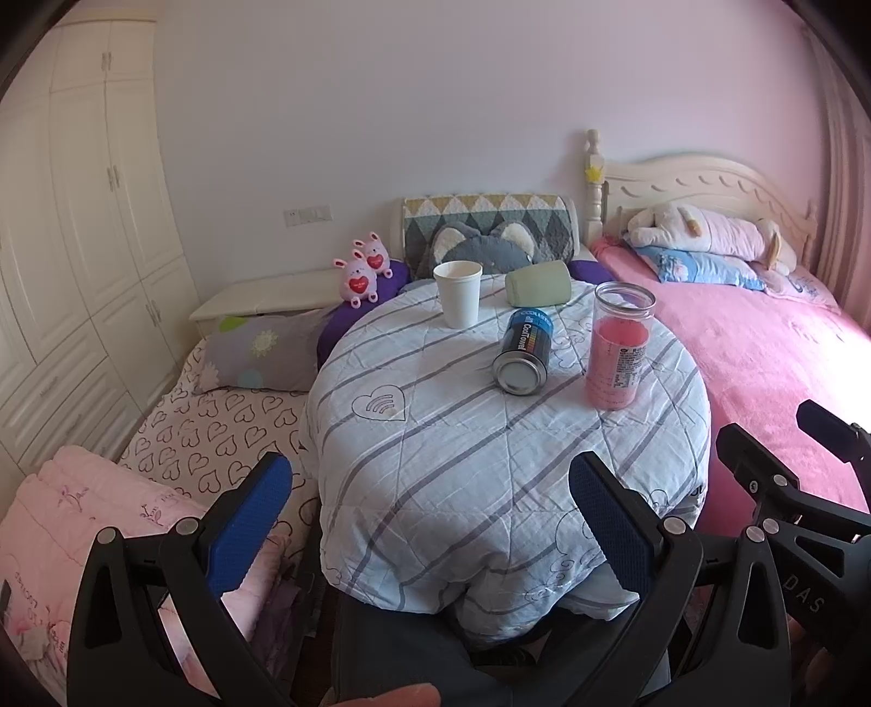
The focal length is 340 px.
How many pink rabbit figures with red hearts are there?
There are two pink rabbit figures.
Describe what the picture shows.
Black gripper fingers with blue pads reach toward a cloth-covered round table holding a white cup, a pale green cup on its side, a dark can lying down and a clear container with pink contents, with beds and cream wardrobes around it.
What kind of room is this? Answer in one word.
Bedroom
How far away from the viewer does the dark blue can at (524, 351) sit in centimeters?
Approximately 35.9 cm.
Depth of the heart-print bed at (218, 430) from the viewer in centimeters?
Looks like 97.7 cm.
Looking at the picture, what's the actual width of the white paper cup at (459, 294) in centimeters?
About 6.1 cm.
